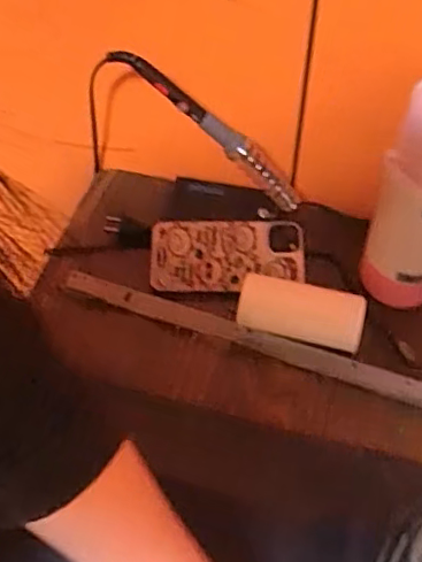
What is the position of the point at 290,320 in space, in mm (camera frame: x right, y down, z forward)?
(70, 34, 589)

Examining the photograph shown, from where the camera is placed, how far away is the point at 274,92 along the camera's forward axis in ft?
2.063

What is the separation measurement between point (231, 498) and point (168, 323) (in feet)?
0.606

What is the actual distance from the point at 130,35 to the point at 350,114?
23.3 cm

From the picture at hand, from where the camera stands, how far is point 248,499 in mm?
477

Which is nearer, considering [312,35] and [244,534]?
[244,534]

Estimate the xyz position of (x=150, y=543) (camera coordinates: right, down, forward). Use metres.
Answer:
(-0.033, 0.140, 0.369)

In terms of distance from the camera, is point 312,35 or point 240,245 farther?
point 240,245

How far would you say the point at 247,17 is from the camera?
54.8 centimetres

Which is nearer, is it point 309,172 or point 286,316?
point 286,316

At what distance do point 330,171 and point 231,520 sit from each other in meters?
0.366

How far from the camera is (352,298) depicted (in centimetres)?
57.4

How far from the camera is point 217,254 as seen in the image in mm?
640

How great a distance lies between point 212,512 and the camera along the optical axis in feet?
1.550

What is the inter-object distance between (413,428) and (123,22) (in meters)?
0.462

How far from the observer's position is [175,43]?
0.629 metres

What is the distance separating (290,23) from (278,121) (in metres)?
0.139

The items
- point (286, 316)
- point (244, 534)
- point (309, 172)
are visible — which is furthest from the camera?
point (309, 172)

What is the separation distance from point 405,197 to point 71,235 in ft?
1.209

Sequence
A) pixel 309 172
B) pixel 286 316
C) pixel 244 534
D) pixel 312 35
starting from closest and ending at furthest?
pixel 244 534, pixel 312 35, pixel 286 316, pixel 309 172

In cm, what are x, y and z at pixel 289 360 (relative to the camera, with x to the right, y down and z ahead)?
(6.9, 6.9, 58.9)

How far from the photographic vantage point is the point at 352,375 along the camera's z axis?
0.577 m

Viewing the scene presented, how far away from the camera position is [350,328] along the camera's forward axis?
22.82 inches
